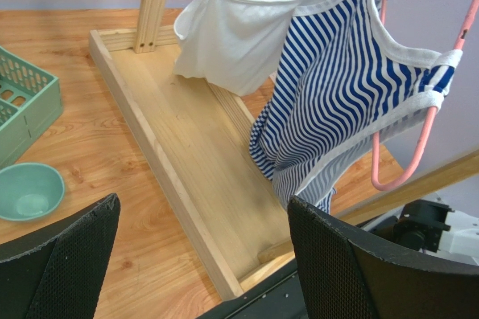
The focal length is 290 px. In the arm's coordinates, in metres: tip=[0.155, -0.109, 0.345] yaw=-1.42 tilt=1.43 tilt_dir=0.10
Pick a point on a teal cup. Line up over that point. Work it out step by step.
Teal cup: pixel (20, 195)
Spot straight below the gripper: (132, 289)
Gap right in the picture ≈ -0.183 m
Gap up in the picture ≈ 0.120 m
Picture right, in the arm's axes = (cos(yaw), sin(yaw)) = (cos(-1.42), sin(-1.42)) = (0.150, -0.989)
Picture up, in the arm's axes = (-sin(yaw), cos(yaw)) = (0.989, 0.150)
Move = gap right × picture right + gap up × picture up = -0.183 × (0.150, -0.989) + 0.120 × (0.989, 0.150) = (0.091, 0.199) m
Goal = tip + move = (0.155, -0.109) + (0.091, 0.199) = (0.246, 0.090) m
Distance to move = √(0.091² + 0.199²) = 0.219 m
Lined up to begin with (within 0.02 m)? 0.219 ≥ 0.02, so no
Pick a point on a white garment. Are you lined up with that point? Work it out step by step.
White garment: pixel (230, 31)
Spot straight below the gripper: (132, 289)
Gap right in the picture ≈ 0.070 m
Gap up in the picture ≈ 0.314 m
Picture right, in the arm's axes = (cos(yaw), sin(yaw)) = (cos(-1.42), sin(-1.42)) = (0.150, -0.989)
Picture up, in the arm's axes = (-sin(yaw), cos(yaw)) = (0.989, 0.150)
Move = gap right × picture right + gap up × picture up = 0.070 × (0.150, -0.989) + 0.314 × (0.989, 0.150) = (0.321, -0.022) m
Goal = tip + move = (0.155, -0.109) + (0.321, -0.022) = (0.476, -0.131) m
Distance to move = √(0.321² + (-0.022)²) = 0.322 m
Lined up (within 0.02 m)? 0.322 ≥ 0.02, so no
